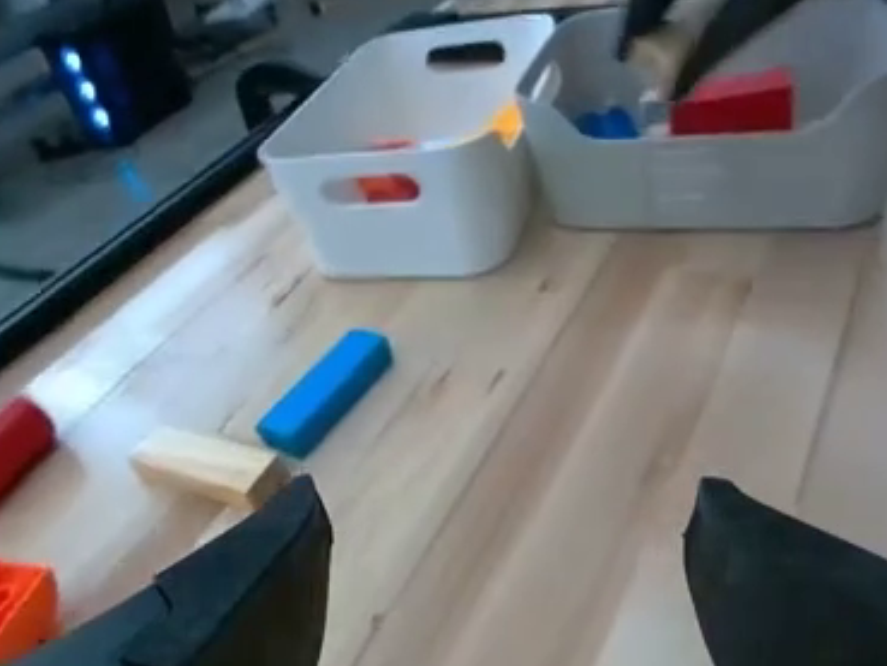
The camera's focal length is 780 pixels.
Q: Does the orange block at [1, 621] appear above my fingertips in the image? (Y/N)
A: N
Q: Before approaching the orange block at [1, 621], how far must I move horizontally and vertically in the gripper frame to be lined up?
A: 18 cm to the left, 13 cm down
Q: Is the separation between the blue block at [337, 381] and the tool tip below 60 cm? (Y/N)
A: Y
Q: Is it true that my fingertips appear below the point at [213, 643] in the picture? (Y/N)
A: N
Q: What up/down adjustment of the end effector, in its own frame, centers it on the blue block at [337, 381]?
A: 7 cm down
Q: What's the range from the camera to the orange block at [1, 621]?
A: 30 cm
